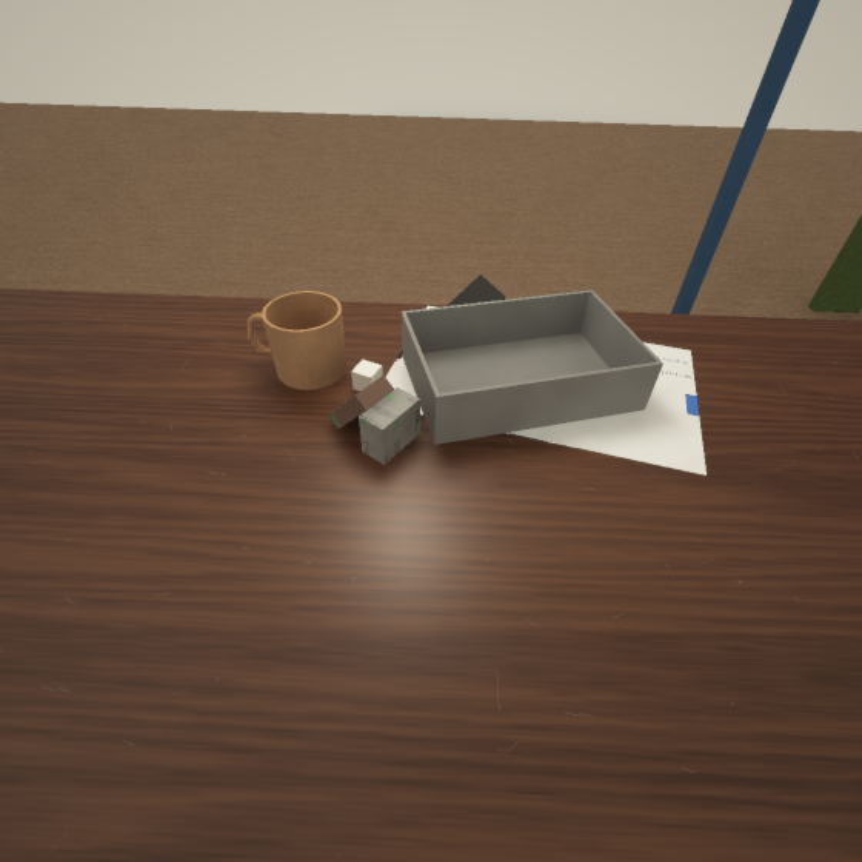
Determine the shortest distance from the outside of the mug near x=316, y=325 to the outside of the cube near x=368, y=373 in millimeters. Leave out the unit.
26
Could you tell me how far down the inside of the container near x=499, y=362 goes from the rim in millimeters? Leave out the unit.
65
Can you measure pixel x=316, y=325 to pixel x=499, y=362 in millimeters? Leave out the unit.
249
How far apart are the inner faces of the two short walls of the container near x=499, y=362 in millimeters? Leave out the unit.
258
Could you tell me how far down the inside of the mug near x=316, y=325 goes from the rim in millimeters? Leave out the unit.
81
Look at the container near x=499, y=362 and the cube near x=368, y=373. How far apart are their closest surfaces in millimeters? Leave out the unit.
36
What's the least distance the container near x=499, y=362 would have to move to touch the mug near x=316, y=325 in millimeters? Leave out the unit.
75
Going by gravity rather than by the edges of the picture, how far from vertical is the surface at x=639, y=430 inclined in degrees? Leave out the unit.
90
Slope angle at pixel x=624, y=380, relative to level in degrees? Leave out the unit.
90
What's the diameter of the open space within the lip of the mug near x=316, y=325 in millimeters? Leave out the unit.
87
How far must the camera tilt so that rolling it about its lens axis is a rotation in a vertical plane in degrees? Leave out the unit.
44
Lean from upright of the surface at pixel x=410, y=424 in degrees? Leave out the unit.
0
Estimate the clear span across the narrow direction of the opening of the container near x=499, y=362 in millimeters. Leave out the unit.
165
